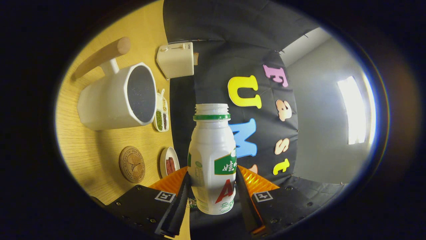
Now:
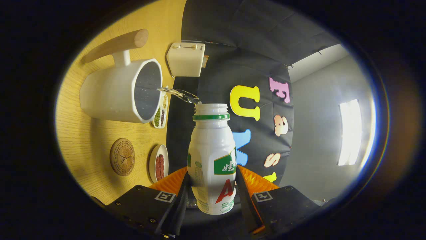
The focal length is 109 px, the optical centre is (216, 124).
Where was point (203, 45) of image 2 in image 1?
[190, 43]
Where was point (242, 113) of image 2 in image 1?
[243, 103]
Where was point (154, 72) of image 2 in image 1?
[145, 76]
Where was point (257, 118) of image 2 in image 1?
[259, 106]
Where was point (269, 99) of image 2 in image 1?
[267, 85]
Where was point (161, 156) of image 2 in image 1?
[170, 158]
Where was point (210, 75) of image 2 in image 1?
[204, 72]
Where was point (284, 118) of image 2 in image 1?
[286, 102]
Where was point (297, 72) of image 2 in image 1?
[289, 56]
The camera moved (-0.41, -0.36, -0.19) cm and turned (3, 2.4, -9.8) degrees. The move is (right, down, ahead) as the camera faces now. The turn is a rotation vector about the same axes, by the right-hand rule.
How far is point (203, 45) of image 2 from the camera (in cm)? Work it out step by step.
Match in image 1: (190, 43)
Lens distortion: too large to triangulate
Depth by eye ≈ 36.1 cm
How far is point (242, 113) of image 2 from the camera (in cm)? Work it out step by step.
Match in image 1: (243, 103)
Lens distortion: small
Without the rotation = (243, 103) rotated by (-3, -2.4, 9.8) degrees = (241, 113)
Disparity in x = 241 - 242 = -1 px, too small to triangulate
Depth by eye ≈ 89.2 cm
